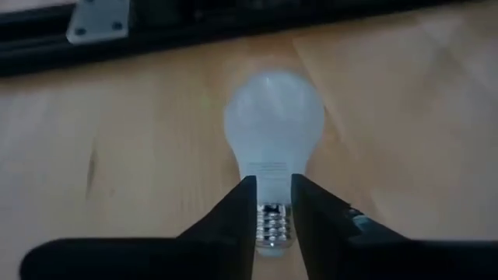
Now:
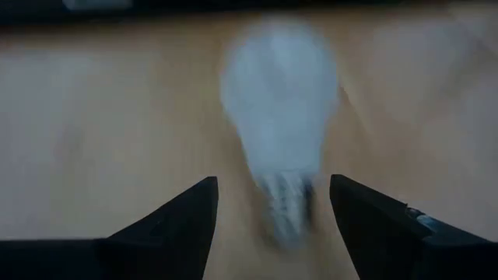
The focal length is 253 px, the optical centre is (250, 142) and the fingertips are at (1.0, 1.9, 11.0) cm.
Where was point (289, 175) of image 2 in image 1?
[278, 183]
